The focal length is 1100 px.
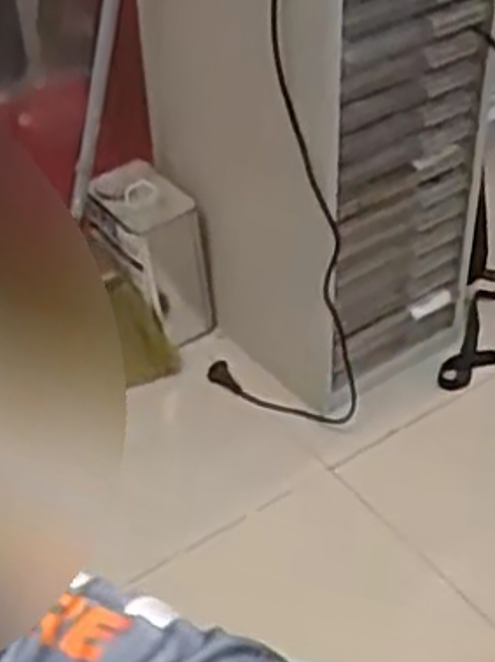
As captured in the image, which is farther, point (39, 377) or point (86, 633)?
point (39, 377)

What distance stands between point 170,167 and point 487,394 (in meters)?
0.619

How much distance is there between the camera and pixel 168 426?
1.719 meters

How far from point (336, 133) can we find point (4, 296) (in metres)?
0.655

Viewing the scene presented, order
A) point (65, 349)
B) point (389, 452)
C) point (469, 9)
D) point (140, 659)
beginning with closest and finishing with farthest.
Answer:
point (140, 659)
point (469, 9)
point (389, 452)
point (65, 349)

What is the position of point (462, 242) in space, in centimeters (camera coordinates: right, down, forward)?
(31.0, -12.7, 157.9)

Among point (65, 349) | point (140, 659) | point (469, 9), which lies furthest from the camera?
point (65, 349)

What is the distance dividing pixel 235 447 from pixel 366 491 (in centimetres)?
22.8

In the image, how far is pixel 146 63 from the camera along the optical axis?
1.679 m

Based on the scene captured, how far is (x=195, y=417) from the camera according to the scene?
1694mm

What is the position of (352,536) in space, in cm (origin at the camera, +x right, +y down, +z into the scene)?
(14.9, 29.3, 154.8)

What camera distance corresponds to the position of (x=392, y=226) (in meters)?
1.537

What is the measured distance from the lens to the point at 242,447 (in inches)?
65.01

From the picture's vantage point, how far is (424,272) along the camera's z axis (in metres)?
1.605

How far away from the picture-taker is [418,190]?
150.9 cm

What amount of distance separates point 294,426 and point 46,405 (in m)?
0.417

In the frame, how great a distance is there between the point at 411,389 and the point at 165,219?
1.467 ft

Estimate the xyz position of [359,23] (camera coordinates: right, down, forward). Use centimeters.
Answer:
(13.1, -35.3, 129.9)

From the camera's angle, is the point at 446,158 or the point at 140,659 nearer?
the point at 140,659

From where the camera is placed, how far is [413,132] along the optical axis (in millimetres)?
1443

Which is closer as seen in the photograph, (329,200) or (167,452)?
(329,200)

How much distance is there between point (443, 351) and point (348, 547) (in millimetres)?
334

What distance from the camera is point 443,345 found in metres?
1.669
